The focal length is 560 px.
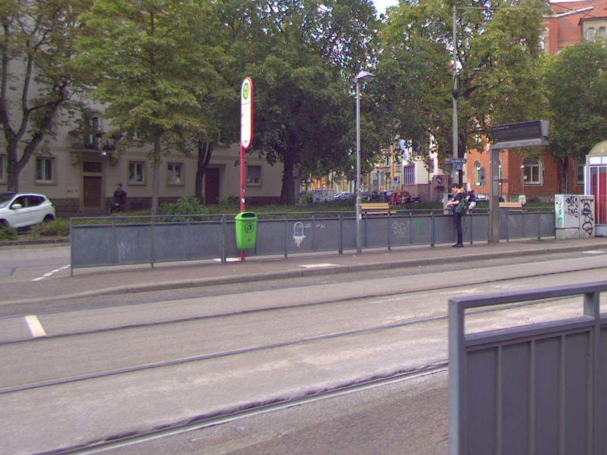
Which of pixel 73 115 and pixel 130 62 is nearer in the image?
pixel 130 62

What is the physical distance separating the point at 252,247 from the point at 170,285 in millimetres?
3308

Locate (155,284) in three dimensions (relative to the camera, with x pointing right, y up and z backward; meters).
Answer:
(-2.27, -0.83, -8.84)

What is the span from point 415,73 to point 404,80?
2073 millimetres

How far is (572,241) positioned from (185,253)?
9717 mm

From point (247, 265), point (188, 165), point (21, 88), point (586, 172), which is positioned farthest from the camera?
point (188, 165)

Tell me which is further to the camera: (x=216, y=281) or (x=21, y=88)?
(x=21, y=88)

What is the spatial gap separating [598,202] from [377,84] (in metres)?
12.8

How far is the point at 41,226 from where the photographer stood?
1900 cm

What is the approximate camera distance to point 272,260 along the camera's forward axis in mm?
10754

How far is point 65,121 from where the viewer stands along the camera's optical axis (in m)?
35.9

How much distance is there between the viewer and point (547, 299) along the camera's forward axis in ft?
24.6

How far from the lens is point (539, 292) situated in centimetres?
804

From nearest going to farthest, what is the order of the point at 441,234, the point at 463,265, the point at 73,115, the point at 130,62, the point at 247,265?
the point at 247,265
the point at 463,265
the point at 441,234
the point at 130,62
the point at 73,115

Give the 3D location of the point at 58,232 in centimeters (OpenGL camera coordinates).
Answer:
(-762, -13, -1801)

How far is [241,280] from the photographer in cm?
925

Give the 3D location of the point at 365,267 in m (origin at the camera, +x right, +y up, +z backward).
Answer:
(1.20, -0.73, -10.65)

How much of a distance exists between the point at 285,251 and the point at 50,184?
26.4m

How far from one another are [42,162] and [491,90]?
88.0 ft

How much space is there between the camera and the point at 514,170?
49.8 m

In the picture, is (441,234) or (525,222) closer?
(441,234)

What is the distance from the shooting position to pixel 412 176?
249 ft

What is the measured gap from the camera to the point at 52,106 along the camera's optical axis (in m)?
35.2
